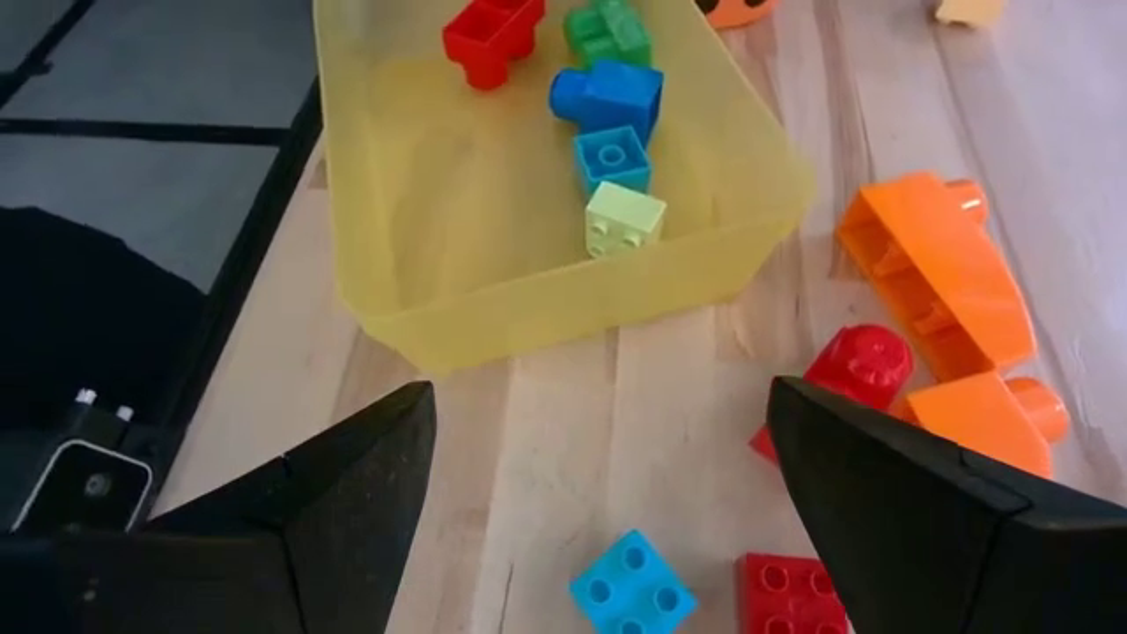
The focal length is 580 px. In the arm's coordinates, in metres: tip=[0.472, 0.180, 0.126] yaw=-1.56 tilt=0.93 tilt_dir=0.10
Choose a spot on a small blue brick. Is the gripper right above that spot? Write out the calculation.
Small blue brick: at (629, 589)
Where the gripper would land: (627, 533)
Error right in the picture ≈ 0.000 m
Error up in the picture ≈ -0.018 m
Picture right, in the arm's axes = (cos(yaw), sin(yaw)) = (cos(-1.56), sin(-1.56)) = (0.011, -1.000)
Picture up, in the arm's axes = (-sin(yaw), cos(yaw)) = (1.000, 0.011)
Move = error right · picture right + error up · picture up = 0.000 · (0.011, -1.000) + (-0.018) · (1.000, 0.011) = (-0.018, 0.000) m
New position = tip + move = (0.472, 0.180) + (-0.018, 0.000) = (0.454, 0.180) m
Length of the move = √((-0.018)² + 0.000²) = 0.018 m
Lined up (within 0.02 m)? 0.018 < 0.02, so yes
